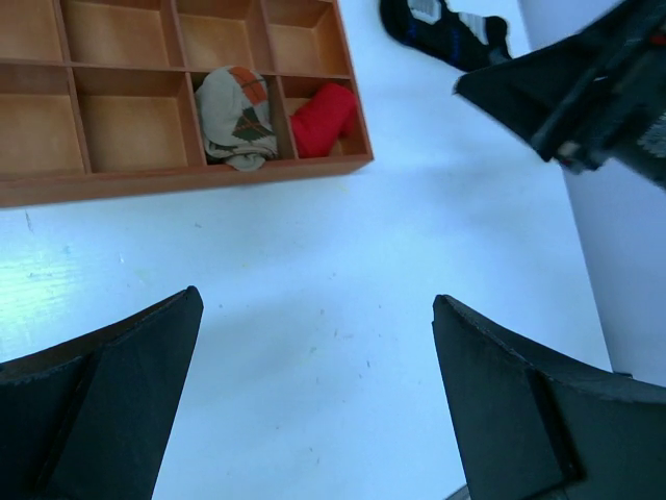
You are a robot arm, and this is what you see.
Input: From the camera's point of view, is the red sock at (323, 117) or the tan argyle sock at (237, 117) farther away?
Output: The red sock.
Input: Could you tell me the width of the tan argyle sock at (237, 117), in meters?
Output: 0.065 m.
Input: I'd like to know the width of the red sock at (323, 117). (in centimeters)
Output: 4.8 cm.
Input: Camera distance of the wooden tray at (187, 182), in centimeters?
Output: 34.4 cm.
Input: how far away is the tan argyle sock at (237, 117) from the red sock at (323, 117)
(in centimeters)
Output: 9.8 cm.
